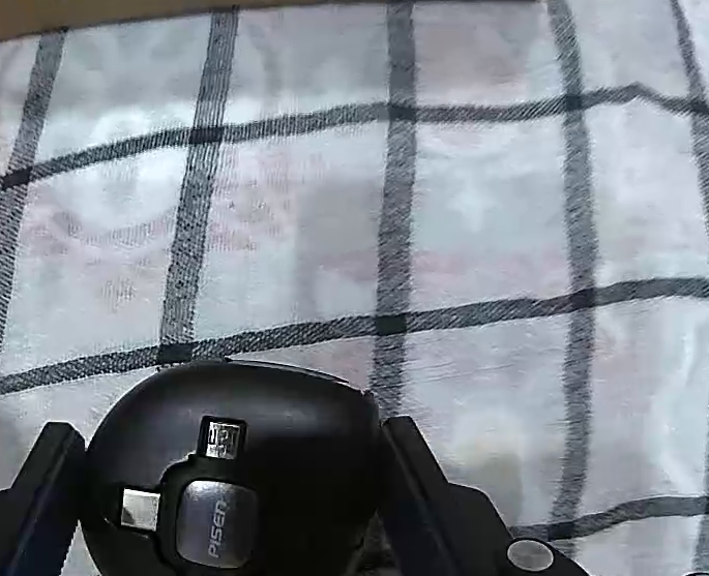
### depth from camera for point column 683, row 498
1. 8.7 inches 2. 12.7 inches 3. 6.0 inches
3.

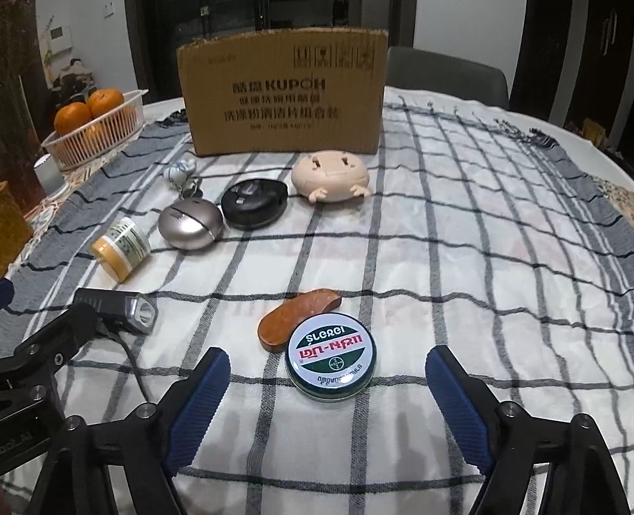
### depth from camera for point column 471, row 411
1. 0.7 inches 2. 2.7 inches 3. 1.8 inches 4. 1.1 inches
2.

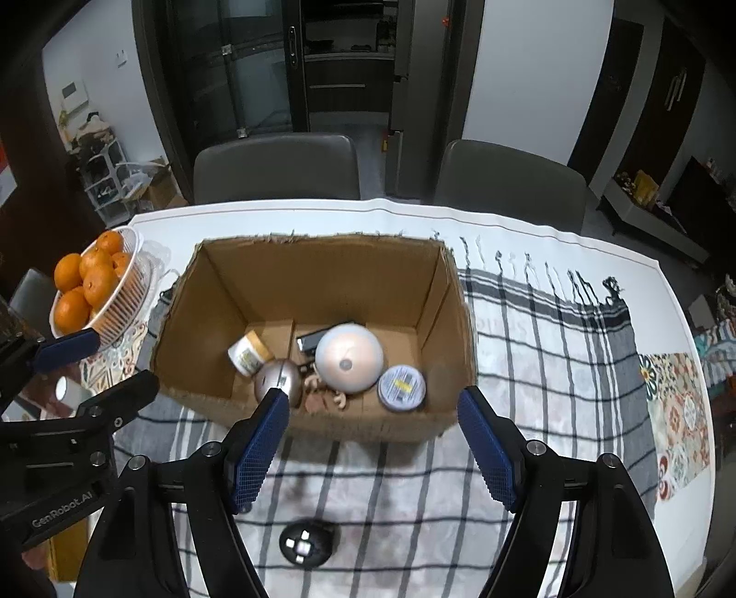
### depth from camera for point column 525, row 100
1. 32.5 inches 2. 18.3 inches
1.

